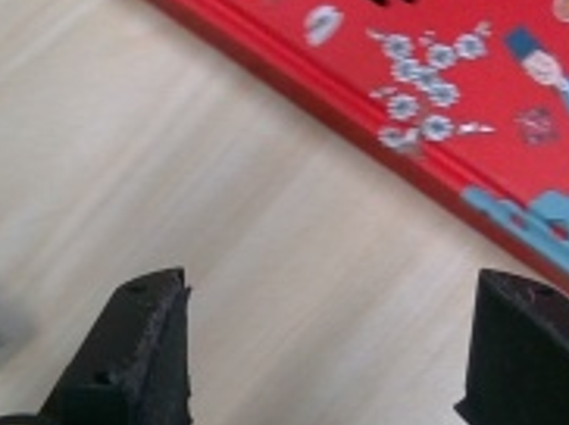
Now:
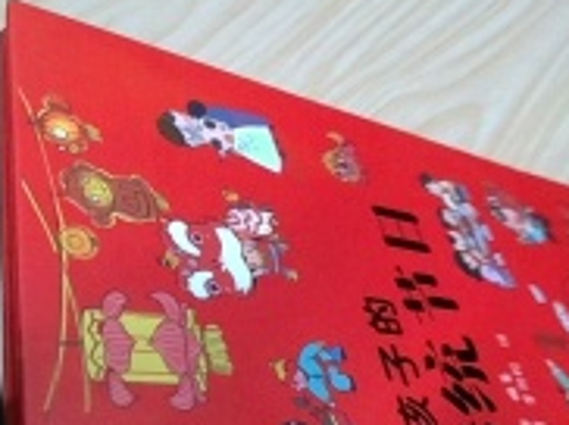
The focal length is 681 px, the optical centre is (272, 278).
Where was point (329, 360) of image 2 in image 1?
out of view
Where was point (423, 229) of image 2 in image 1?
out of view
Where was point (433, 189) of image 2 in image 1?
out of view
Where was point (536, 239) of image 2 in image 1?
out of view
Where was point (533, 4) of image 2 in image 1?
out of view
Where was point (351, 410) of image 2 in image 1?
out of view
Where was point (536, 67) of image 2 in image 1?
out of view
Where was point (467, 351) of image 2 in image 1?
out of view
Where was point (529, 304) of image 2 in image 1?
out of view
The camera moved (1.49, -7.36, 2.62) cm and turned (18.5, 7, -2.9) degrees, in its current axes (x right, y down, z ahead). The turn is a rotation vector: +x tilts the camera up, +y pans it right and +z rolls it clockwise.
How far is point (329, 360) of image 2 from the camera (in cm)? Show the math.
Match in image 1: out of view, so can't triangulate
Estimated depth ≈ 11.8 cm
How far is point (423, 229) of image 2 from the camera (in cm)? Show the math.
Match in image 1: out of view, so can't triangulate
Estimated depth ≈ 17.2 cm
